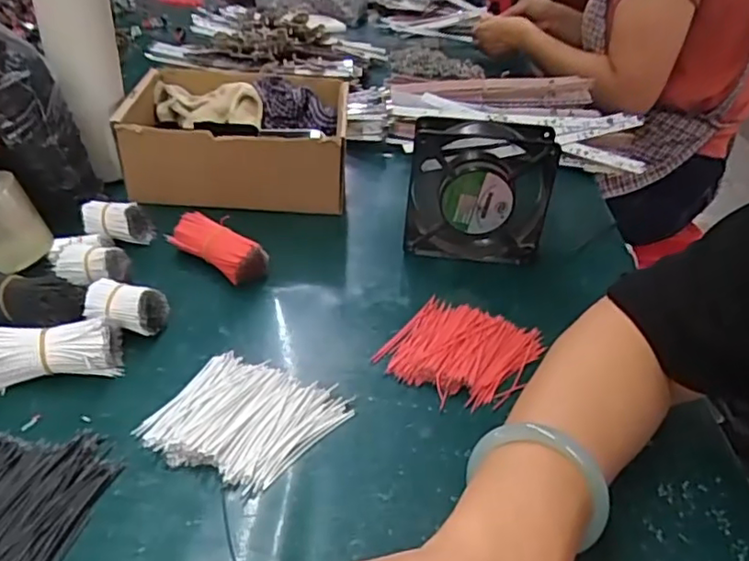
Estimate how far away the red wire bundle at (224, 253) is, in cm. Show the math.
Edges: (178, 220), (265, 276)
Real size ≈ 8.8 cm
Apparent size = √((265 − 178)² + (276 − 220)²) = 103 px
Focal length ≈ 620 px
Depth = focal length × real size / apparent size = 620 × 8.8 / 103 = 53.0 cm
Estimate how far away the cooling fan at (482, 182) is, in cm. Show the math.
Edges: (408, 190), (552, 190)
Real size ≈ 12.6 cm
Apparent size = 552 − 408 = 144 px
Depth = focal length × real size / apparent size = 620 × 12.6 / 144 = 54.2 cm
